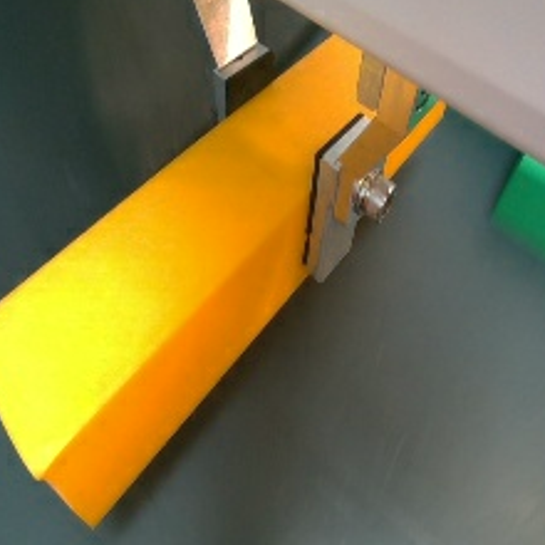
What's the depth of point (x=221, y=167) in this frame? Answer: 11.8 cm.
Given point (x=494, y=372) and point (x=293, y=110), return the one closer to the camera. Answer: Point (x=293, y=110).
Under 7 cm from the camera, point (x=318, y=330)? Return a boolean. Answer: False
Depth reading at point (x=137, y=343)? Answer: 8.8 cm.
Tell me how far into the scene point (x=402, y=459) sits, measured from the camera. Answer: 14.5 cm.
Judging from the image, how far is point (x=402, y=459) from point (x=318, y=330)? Answer: 5.0 cm.
